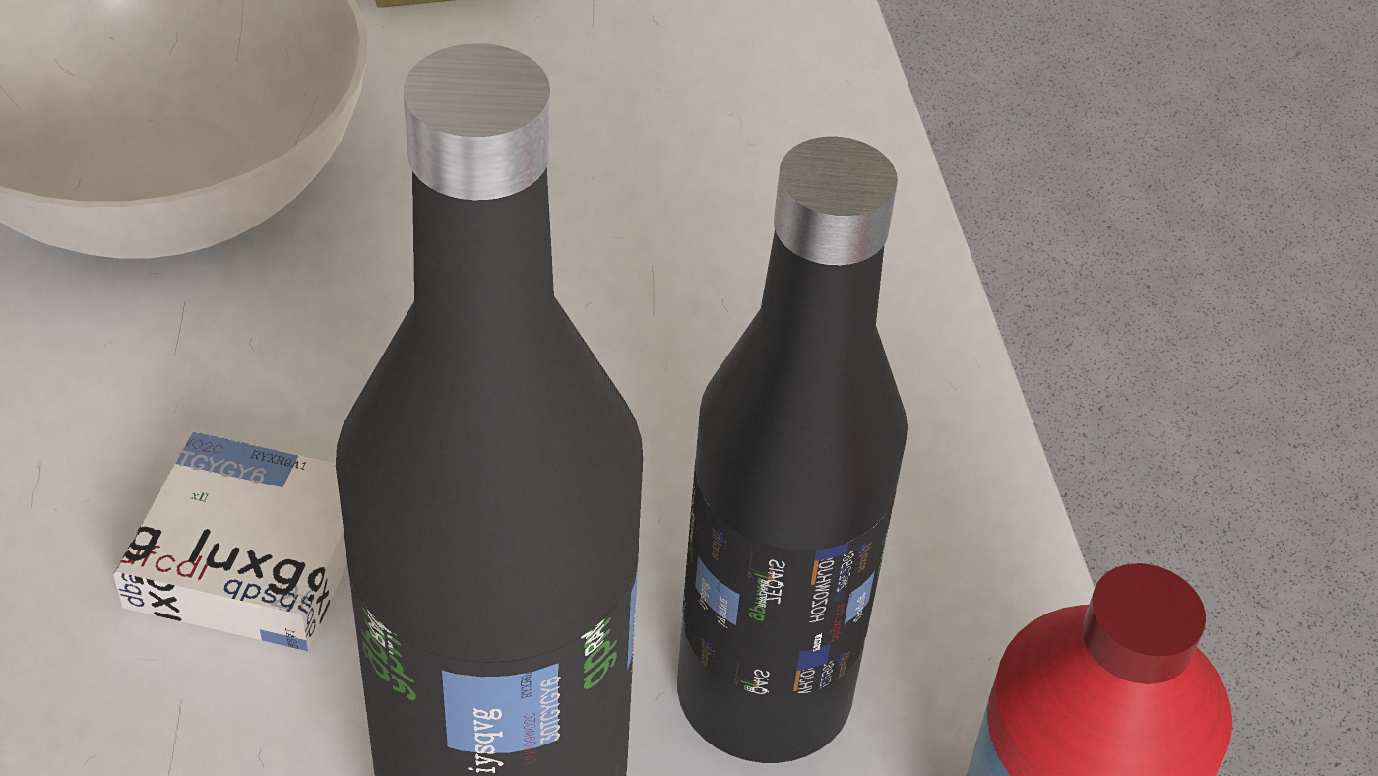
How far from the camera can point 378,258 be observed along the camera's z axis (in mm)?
796

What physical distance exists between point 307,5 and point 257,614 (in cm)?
29.1

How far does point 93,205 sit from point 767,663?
0.302 metres

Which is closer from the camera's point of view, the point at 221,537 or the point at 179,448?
the point at 221,537

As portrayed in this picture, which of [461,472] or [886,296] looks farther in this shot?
[886,296]

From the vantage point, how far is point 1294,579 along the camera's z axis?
1.895 meters

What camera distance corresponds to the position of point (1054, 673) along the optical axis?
536mm

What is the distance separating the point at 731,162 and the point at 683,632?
275 millimetres

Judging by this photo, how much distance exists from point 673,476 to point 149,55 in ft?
1.022

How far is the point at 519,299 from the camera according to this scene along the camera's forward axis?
431mm

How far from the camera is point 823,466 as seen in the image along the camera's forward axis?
540mm

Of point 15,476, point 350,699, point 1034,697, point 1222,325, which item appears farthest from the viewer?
point 1222,325

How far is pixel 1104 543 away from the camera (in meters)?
1.913

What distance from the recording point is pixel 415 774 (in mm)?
540

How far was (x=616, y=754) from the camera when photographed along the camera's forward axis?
56.3cm

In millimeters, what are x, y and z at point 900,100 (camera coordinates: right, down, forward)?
(95, -128, 880)

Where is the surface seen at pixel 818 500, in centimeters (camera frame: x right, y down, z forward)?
(3.6, 3.1, 54.6)

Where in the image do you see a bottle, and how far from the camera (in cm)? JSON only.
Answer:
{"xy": [490, 466], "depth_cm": 45.1}
